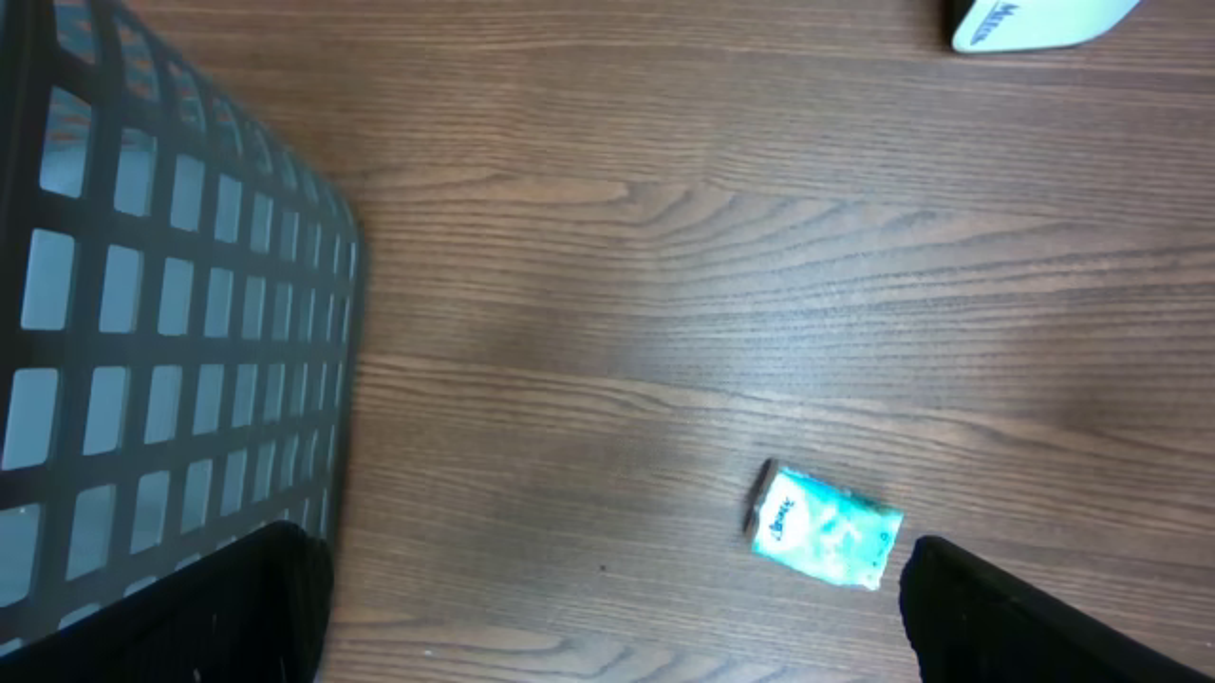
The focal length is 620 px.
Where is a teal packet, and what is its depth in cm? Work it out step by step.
Pixel: (821, 530)
Endpoints: (755, 503), (887, 556)
Span in pixels = sqrt((887 - 755)^2 + (556 - 503)^2) = 142 px
Actual span: about 7.6 cm
Depth = focal length * actual span / span in pixels = 620 * 7.6 / 142 = 33.2 cm
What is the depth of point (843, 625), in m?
0.37
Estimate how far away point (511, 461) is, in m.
0.39
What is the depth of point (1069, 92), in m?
0.37
